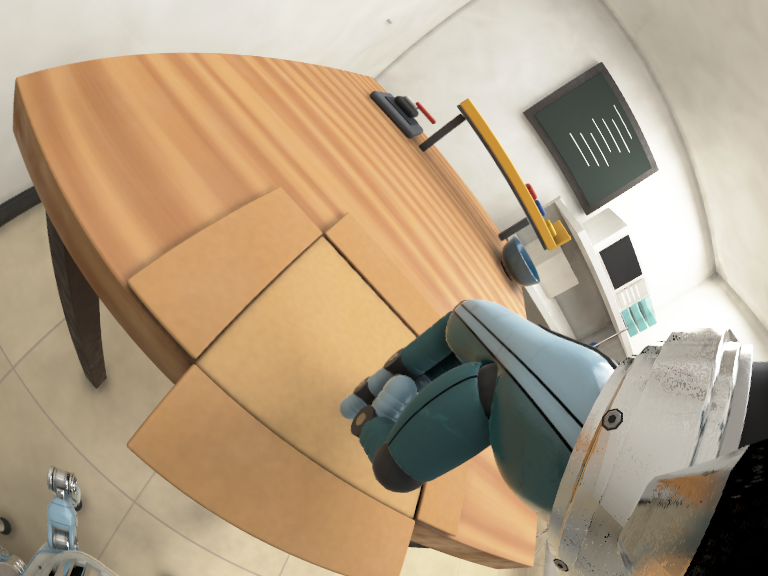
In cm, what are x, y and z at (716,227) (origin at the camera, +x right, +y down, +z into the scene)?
(352.6, -64.2, 184.3)

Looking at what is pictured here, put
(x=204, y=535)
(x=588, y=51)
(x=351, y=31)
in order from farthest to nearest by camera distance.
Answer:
1. (x=588, y=51)
2. (x=351, y=31)
3. (x=204, y=535)

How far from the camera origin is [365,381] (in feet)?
0.464

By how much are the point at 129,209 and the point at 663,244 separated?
389.4 centimetres

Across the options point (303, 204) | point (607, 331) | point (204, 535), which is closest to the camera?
point (303, 204)

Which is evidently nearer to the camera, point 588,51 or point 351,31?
point 351,31

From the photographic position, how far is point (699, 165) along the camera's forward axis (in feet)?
5.501

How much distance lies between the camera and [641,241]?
2439 millimetres

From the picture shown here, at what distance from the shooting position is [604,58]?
168.3 centimetres

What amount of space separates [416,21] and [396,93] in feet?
2.600

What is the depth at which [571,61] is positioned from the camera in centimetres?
182.4

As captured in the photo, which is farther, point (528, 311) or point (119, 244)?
point (528, 311)

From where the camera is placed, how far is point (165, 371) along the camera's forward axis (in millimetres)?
139

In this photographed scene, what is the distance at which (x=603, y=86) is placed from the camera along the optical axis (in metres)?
1.774

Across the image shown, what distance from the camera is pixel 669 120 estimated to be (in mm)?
1711

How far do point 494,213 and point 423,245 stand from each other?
2.765 meters

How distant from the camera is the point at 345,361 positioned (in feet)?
0.614

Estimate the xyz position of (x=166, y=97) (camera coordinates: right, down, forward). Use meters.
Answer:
(-0.170, -0.149, 0.166)

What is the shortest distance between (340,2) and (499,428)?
169.9 cm

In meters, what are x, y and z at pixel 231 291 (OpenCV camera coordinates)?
(-0.079, 0.002, 0.147)

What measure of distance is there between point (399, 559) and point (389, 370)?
12.3 cm

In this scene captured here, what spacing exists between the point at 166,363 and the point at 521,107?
9.745ft

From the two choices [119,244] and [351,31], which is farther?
[351,31]
